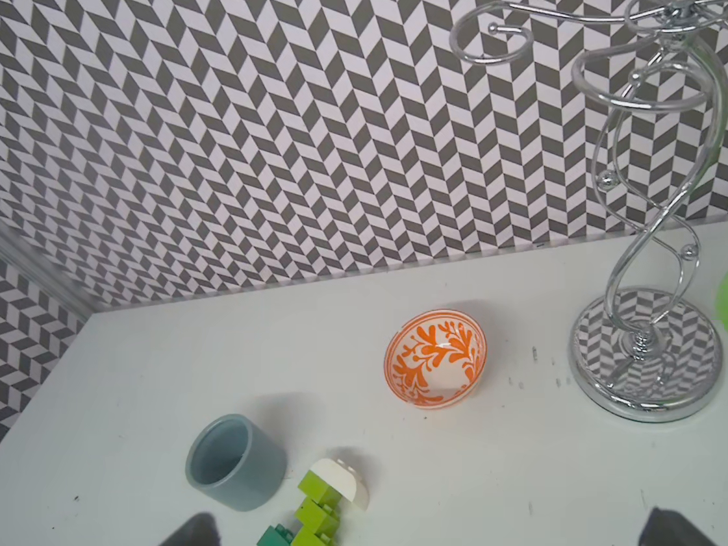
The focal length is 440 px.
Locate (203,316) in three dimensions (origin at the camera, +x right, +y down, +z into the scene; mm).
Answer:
(-253, 67, 727)

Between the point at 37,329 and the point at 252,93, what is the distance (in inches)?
24.80

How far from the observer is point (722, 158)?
469 mm

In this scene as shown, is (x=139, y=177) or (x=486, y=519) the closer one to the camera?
(x=486, y=519)

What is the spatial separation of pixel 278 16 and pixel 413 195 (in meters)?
0.247

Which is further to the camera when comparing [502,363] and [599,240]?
[599,240]

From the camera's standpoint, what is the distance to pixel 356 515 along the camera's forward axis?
0.432 meters

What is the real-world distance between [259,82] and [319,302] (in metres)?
0.284

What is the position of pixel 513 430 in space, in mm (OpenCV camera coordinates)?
(151, 148, 423)

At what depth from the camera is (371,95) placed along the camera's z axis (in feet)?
1.649

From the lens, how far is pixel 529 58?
447 mm

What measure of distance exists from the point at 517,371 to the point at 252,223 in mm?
422

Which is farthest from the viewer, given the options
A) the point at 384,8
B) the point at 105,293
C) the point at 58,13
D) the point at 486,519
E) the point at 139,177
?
the point at 105,293

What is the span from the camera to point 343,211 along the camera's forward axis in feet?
2.033

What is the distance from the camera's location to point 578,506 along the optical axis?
35.9 centimetres

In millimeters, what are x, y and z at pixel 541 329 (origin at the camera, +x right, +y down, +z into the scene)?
(207, 61, 483)

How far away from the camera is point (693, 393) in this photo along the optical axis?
366mm

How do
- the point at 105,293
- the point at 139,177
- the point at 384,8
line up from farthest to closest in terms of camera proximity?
the point at 105,293 → the point at 139,177 → the point at 384,8

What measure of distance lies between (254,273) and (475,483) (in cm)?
46.9

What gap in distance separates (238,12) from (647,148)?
0.472m

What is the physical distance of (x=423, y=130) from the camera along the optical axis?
521 mm

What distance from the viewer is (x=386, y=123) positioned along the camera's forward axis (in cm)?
52.2

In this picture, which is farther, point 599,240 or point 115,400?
point 115,400
